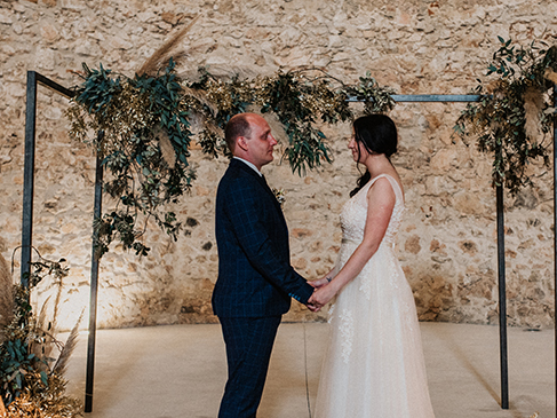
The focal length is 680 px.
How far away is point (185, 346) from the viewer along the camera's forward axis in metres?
6.80

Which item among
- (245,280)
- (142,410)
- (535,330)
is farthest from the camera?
(535,330)

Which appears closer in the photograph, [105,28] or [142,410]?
[142,410]

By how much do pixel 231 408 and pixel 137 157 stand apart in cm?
148

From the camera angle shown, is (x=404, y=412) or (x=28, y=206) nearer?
(x=404, y=412)

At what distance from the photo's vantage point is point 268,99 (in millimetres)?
3822

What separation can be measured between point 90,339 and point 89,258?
3629mm

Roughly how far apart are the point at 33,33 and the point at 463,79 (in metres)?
4.92

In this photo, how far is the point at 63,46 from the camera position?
7.94m

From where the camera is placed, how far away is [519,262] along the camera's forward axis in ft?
25.4

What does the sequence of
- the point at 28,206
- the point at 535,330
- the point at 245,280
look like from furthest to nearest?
the point at 535,330 → the point at 28,206 → the point at 245,280

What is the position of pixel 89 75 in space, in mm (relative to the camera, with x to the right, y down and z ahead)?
(-979, -702, 3709)

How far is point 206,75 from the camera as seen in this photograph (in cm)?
380

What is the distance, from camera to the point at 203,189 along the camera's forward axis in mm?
8270

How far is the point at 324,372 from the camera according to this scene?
3137 mm

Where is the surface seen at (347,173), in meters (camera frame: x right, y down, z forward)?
(0.86, -0.44, 8.42)

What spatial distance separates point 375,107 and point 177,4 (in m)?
5.01

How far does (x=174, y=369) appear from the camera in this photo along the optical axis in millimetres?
5747

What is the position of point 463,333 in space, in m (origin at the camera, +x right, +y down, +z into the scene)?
(2.02, 1.37, 7.29)

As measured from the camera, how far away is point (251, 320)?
2.89 m

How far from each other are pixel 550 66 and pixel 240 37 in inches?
216

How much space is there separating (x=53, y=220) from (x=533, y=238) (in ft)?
17.8

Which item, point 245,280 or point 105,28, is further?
point 105,28
